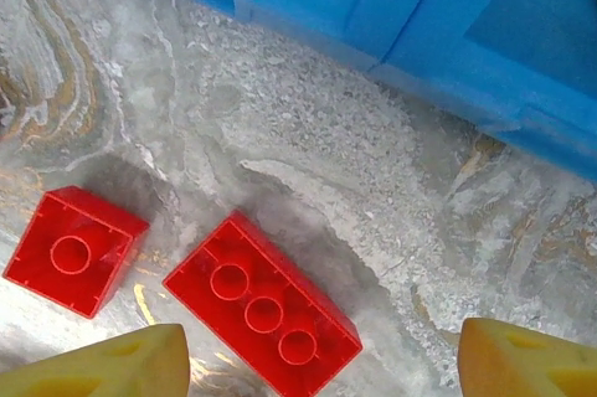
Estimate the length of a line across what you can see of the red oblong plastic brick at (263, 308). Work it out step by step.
Real size ≈ 6.5 cm
Edges: (199, 246), (334, 377)
Apparent size = √((334 − 199)² + (377 − 246)²) = 188 px
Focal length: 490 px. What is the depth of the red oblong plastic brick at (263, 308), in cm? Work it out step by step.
Depth = focal length × real size / apparent size = 490 × 6.5 / 188 = 16.9 cm
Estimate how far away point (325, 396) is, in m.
0.19
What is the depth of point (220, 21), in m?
0.17
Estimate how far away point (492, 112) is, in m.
0.13
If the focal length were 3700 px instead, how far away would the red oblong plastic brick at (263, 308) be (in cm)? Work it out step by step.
Depth = focal length × real size / apparent size = 3700 × 6.5 / 188 = 127.9 cm
